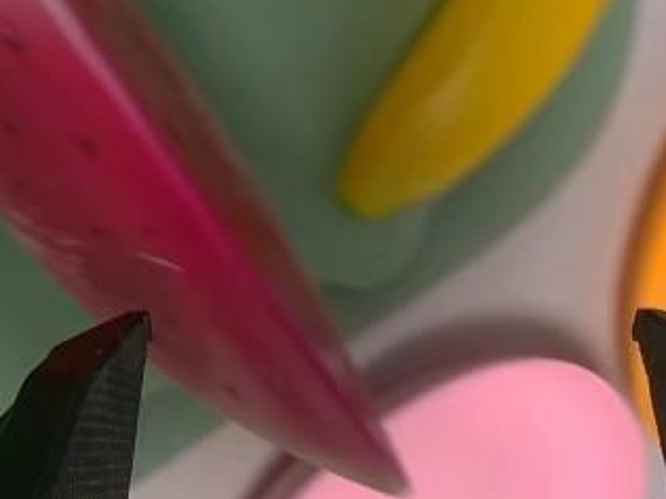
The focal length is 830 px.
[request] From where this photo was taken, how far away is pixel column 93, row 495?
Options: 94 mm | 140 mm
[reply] 94 mm
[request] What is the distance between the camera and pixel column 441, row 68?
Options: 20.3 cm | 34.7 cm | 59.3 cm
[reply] 20.3 cm
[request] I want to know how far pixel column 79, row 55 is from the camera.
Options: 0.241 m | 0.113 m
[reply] 0.113 m
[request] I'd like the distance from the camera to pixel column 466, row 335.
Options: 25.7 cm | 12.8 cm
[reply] 25.7 cm
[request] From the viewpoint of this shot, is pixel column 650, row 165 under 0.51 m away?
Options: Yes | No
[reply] Yes
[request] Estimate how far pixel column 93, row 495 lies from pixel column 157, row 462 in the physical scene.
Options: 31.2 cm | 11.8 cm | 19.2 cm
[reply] 11.8 cm
